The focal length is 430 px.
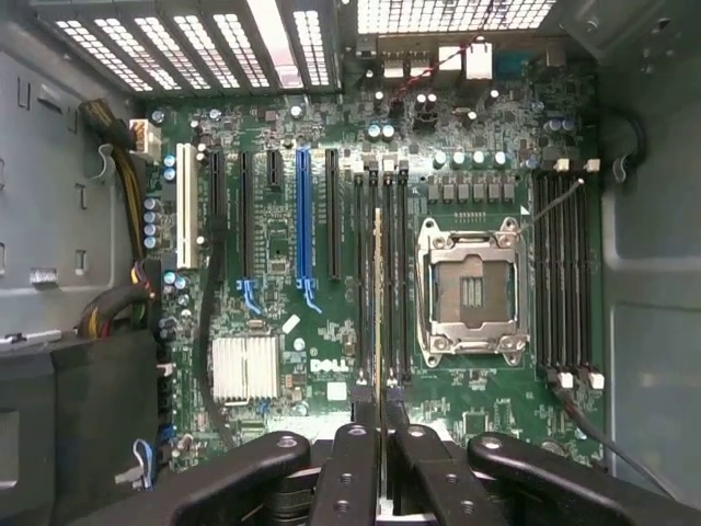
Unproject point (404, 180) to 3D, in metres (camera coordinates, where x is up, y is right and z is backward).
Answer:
(0.061, 0.038, -0.300)

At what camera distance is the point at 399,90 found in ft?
1.007

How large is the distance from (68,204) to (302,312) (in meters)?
0.158

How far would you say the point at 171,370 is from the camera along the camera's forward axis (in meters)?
0.309

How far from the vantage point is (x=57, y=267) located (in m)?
0.232

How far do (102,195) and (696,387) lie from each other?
360 mm

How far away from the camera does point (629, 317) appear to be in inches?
10.90

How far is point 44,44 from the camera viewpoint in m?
0.225

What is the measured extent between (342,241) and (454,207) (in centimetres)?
8.3

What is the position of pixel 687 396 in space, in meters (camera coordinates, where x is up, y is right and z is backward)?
(-0.069, 0.181, -0.228)

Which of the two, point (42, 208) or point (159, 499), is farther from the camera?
point (42, 208)

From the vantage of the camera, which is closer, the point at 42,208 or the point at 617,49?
the point at 42,208

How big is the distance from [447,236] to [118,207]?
227mm

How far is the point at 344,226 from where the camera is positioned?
30.7 centimetres

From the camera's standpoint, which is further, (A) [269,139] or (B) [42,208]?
(A) [269,139]

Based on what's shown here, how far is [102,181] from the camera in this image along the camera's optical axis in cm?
27.3

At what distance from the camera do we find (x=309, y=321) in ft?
1.010

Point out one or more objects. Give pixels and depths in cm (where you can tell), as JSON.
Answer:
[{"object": "ram", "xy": [378, 318]}, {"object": "open CPU socket", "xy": [471, 289], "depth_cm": 30.2}, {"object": "silver heatsink", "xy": [246, 367], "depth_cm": 30.2}]
